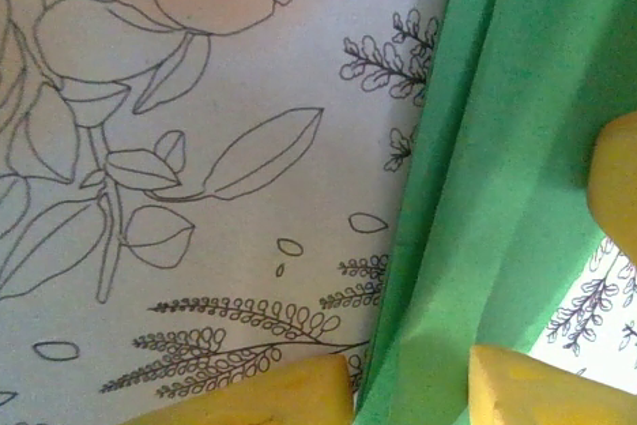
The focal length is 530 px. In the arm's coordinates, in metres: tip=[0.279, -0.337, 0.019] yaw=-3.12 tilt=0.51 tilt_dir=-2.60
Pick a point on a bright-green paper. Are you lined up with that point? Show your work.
Bright-green paper: at (613, 25)
Going straight down, the gripper lands at: (400, 368)
Error right in the image ≈ 0.036 m
Error up in the image ≈ 0.060 m
Image right, in the arm's axes = (cos(yaw), sin(yaw)) = (cos(-3.12), sin(-3.12)) = (-1.000, -0.022)
Image up, in the arm's axes = (-sin(yaw), cos(yaw)) = (0.022, -1.000)
Move = error right × image right + error up × image up = 0.036 × (-1.000, -0.022) + 0.060 × (0.022, -1.000) = (-0.035, -0.061) m
New position = tip + move = (0.279, -0.337) + (-0.035, -0.061) = (0.244, -0.398) m
Length of the move = √((-0.035)² + (-0.061)²) = 0.070 m
Lined up (within 0.02 m)? 0.070 ≥ 0.02, so no
